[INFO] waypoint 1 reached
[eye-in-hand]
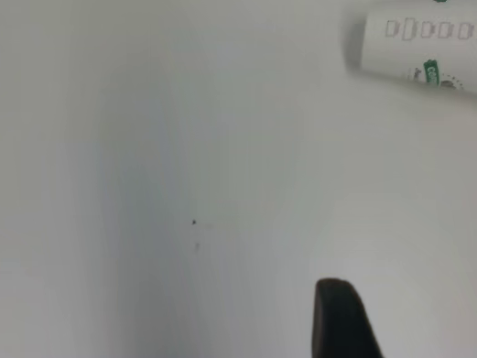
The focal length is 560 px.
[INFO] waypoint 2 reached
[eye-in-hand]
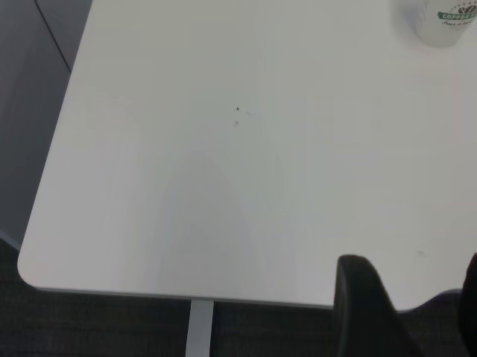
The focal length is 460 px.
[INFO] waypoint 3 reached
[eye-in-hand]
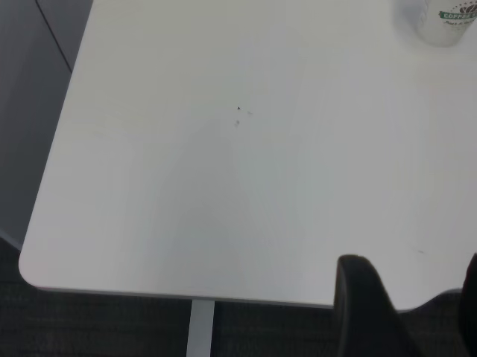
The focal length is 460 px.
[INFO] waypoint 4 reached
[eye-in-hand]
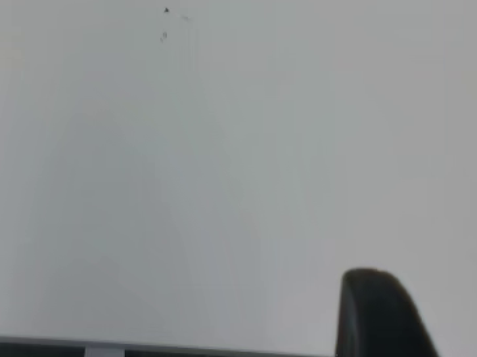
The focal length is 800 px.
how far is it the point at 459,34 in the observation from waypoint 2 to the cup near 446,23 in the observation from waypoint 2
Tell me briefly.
They're about 0.030 m apart.

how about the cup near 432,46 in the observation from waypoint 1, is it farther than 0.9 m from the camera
No

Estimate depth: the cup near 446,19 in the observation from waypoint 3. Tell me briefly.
I'd estimate 0.553 m.

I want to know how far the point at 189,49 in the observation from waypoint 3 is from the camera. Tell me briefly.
Around 0.605 m.

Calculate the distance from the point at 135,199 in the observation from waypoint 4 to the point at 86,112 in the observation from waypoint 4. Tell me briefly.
approx 0.071 m

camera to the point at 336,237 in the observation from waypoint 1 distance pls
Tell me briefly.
Roughly 0.498 m.

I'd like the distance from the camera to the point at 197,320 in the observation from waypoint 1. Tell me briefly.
The point at 197,320 in the observation from waypoint 1 sits about 0.489 m away.

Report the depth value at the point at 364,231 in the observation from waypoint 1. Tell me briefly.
0.498 m or so.

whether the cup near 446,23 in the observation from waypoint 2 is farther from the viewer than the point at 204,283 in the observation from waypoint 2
Yes

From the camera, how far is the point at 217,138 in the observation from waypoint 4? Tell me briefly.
It's about 0.517 m away.

